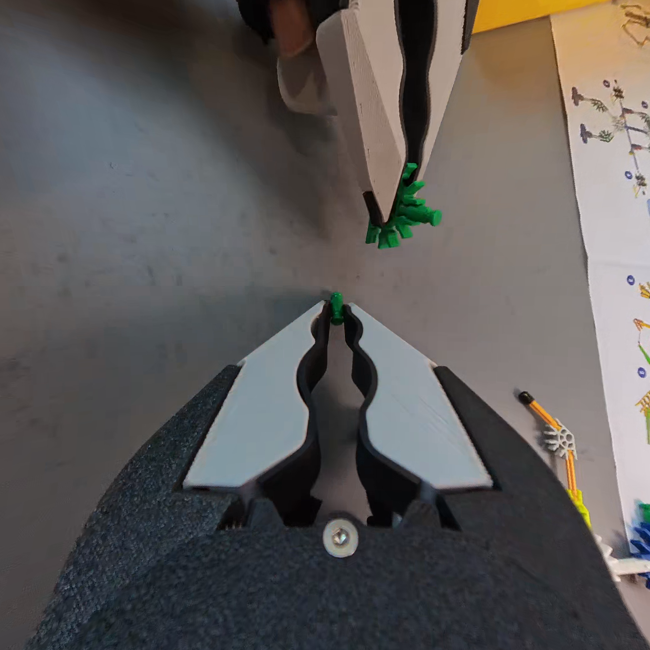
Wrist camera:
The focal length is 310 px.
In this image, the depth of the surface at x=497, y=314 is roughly 18 cm.
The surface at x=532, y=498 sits 6 cm from the camera.
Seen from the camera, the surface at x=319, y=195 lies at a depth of 17 cm.
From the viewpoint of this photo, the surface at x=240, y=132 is 17 cm away.
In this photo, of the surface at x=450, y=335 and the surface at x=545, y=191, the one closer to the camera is the surface at x=450, y=335.
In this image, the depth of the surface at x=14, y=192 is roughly 14 cm.
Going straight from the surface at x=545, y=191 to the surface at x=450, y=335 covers 13 cm.
